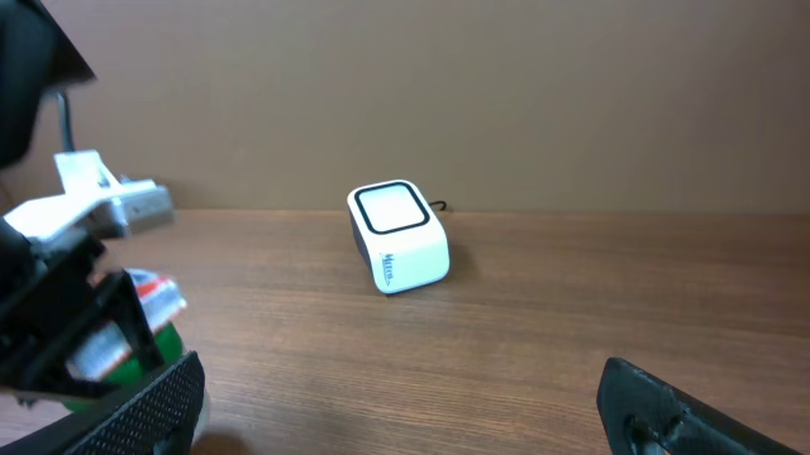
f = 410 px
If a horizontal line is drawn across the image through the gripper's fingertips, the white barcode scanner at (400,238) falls above it.
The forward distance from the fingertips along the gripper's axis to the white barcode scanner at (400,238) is 325 mm.
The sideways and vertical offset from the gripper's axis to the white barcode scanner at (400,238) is 3 mm left and 124 mm down.
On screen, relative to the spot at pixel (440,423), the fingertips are higher.
